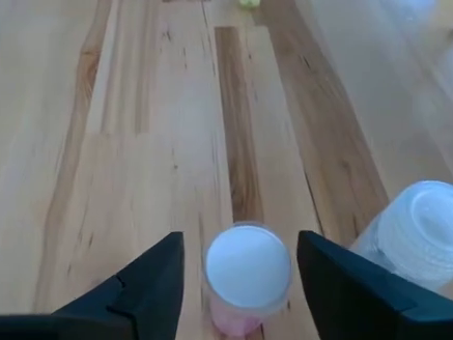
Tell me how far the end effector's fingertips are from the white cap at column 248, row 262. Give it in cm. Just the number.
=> 1.0
